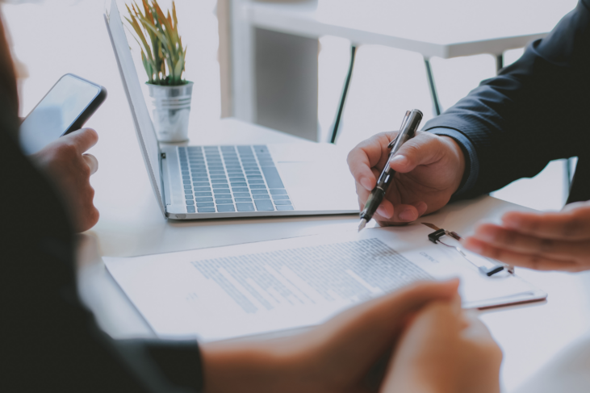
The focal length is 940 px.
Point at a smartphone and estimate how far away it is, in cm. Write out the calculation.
Location: (60, 111)
Opposite edges: (21, 145), (95, 83)
Size in pixels = √((95 - 21)² + (145 - 83)²) = 97 px
True size ≈ 8.9 cm
Distance from the camera = focal length × true size / size in pixels = 940 × 8.9 / 97 = 86.2 cm
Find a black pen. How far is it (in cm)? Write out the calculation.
Location: (387, 170)
Opposite edges: (359, 231), (416, 109)
Size in pixels = √((416 - 359)² + (231 - 109)²) = 135 px
True size ≈ 11.7 cm
Distance from the camera = focal length × true size / size in pixels = 940 × 11.7 / 135 = 81.5 cm
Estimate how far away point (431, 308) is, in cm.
56.8
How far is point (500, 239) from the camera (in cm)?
66.9
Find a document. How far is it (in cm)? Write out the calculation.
Location: (295, 280)
Opposite edges: (127, 294), (540, 290)
Size in pixels = √((540 - 127)² + (294 - 290)²) = 413 px
True size ≈ 31.4 cm
Distance from the camera = focal length × true size / size in pixels = 940 × 31.4 / 413 = 71.5 cm
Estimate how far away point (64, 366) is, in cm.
45.0
